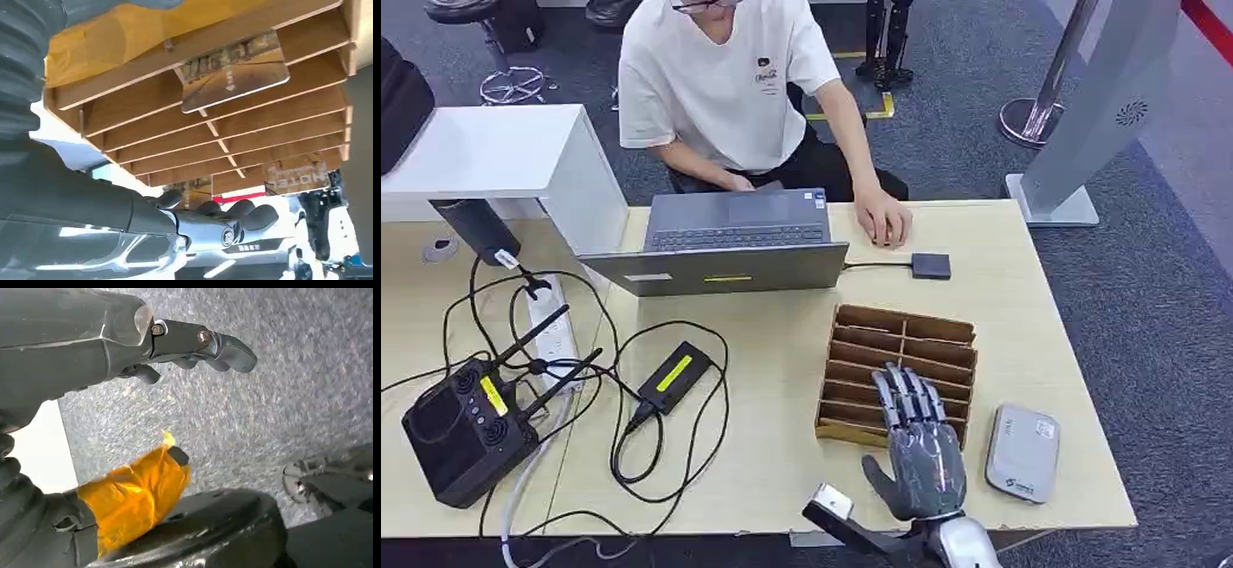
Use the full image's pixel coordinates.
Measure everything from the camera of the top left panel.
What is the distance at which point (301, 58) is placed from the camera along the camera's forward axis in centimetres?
13.9

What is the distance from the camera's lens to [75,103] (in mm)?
181

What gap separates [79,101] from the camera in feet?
0.584

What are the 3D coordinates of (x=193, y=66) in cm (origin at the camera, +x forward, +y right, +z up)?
(14.3, 0.4, 4.1)

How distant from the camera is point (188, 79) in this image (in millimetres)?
139

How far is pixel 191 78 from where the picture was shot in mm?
138

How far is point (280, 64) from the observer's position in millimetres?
115

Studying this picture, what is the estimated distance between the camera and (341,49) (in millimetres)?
148

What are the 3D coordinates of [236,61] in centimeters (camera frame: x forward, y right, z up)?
(12.9, 2.6, 4.1)

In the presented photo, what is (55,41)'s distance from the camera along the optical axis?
0.644 feet

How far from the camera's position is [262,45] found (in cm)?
12.6
